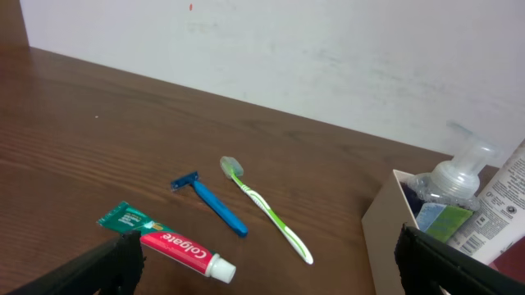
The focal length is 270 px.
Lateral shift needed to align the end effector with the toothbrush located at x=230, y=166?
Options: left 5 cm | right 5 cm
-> left 5 cm
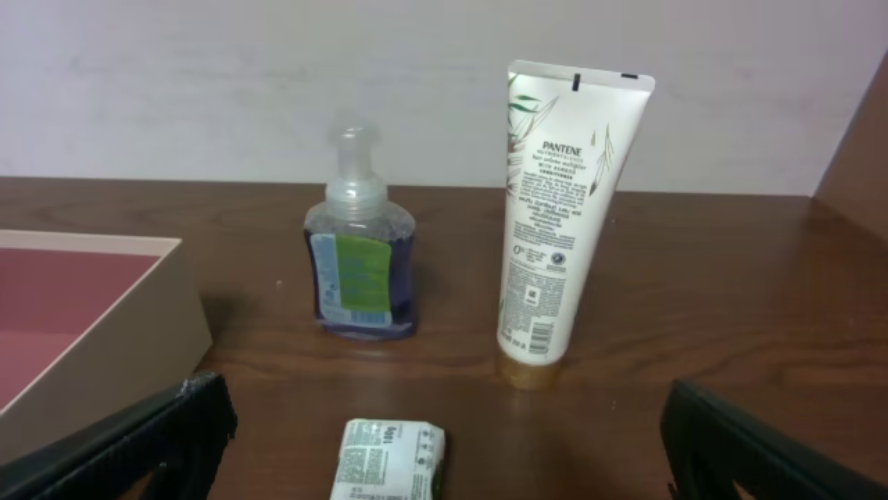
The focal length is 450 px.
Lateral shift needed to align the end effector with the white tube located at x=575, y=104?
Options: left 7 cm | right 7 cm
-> right 7 cm
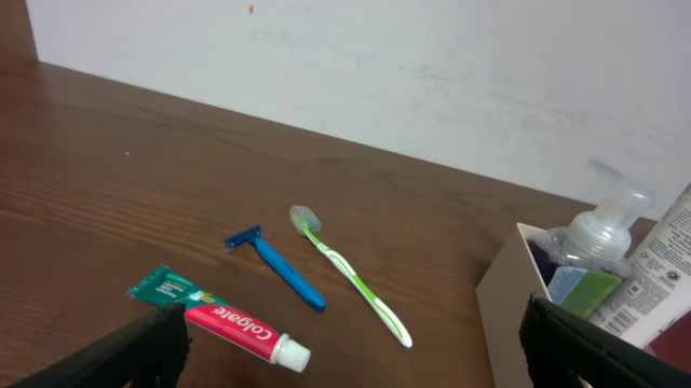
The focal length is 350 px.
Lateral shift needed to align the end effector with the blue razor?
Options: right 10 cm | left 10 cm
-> left 10 cm
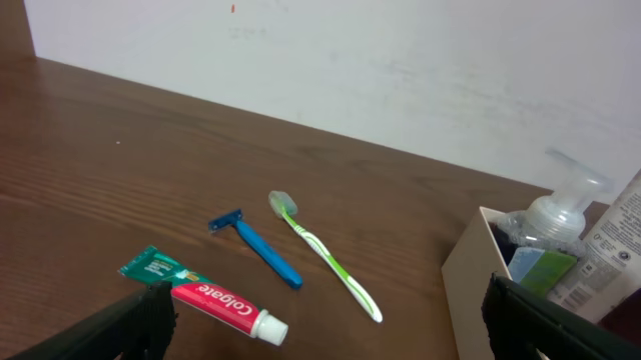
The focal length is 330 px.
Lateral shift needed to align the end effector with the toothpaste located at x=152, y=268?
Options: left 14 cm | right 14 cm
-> left 14 cm
